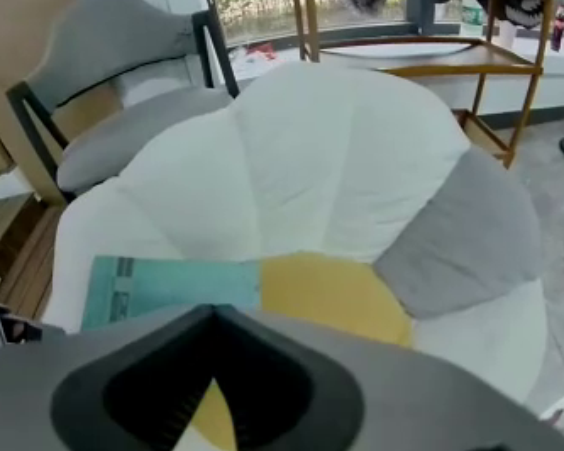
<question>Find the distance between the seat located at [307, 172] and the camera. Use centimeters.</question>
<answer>about 49.5 cm</answer>
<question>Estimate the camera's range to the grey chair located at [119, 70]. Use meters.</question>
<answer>about 0.603 m</answer>
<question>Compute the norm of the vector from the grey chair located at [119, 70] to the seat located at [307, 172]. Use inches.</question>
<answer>about 26.8 in</answer>
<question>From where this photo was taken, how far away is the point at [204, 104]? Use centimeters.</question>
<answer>about 55.5 cm</answer>
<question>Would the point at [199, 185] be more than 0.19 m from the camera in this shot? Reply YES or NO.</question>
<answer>YES</answer>
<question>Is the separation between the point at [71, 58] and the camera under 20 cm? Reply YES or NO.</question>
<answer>NO</answer>
